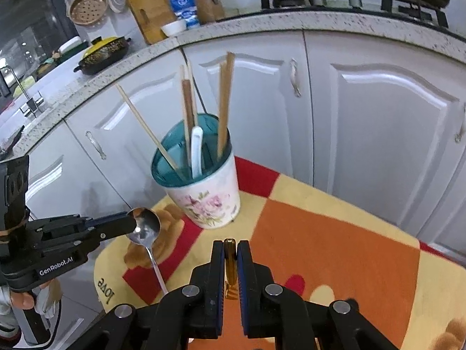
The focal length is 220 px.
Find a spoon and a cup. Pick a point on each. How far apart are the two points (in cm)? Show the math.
Spoon: at (148, 224), depth ≈ 21.4 cm
Cup: at (209, 199), depth ≈ 28.5 cm
Offset in the image plane ≈ 6.3 cm
Depth offset = 28.5 − 21.4 = 7.1 cm
Distance = √(offset in the image plane² + depth offset²) = √(6.3² + 7.1²) = 9.5 cm
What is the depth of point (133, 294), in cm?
29.7
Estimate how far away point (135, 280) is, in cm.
31.4
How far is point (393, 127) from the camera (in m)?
0.39
